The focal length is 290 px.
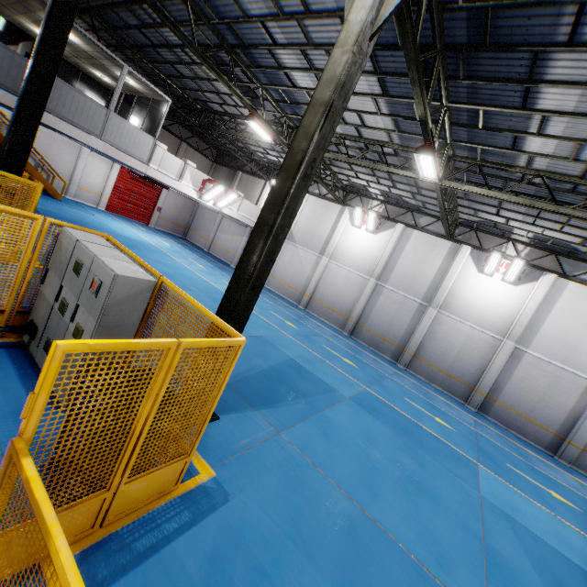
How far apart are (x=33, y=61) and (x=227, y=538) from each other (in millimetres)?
10868

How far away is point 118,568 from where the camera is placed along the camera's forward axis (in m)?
2.86

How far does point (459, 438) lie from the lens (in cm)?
1061

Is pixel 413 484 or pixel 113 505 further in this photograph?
pixel 413 484

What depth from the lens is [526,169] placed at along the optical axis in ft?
31.3

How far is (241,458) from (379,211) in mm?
18277

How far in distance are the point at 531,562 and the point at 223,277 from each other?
1770cm

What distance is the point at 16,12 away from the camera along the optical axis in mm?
11086

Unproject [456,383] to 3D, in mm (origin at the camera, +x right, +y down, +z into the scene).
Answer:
(9040, 5016, 16297)

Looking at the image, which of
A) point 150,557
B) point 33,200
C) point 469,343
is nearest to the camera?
point 150,557

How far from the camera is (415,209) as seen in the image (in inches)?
731

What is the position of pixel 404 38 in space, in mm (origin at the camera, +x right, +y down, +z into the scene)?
(2118, -4837, 5578)

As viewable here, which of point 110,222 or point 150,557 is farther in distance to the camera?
point 110,222

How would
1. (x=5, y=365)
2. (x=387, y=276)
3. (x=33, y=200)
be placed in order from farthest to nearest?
(x=387, y=276), (x=33, y=200), (x=5, y=365)

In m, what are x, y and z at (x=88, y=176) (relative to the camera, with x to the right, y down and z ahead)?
(-15.20, -8.67, 21.77)

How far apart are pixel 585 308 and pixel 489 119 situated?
11.6m

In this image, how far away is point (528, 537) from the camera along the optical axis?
6.60 metres

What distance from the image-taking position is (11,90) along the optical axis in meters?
9.40

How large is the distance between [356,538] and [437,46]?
980 centimetres

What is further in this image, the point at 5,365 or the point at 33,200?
the point at 33,200

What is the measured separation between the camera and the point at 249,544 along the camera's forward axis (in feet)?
12.0

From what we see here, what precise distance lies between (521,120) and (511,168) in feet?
7.65

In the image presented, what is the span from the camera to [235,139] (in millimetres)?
21109
